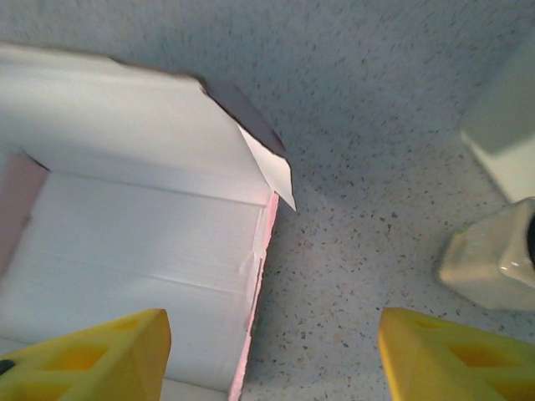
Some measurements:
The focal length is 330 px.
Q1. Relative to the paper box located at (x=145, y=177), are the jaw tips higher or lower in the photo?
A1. lower

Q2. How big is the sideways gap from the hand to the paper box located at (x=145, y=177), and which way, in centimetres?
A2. left by 9.6

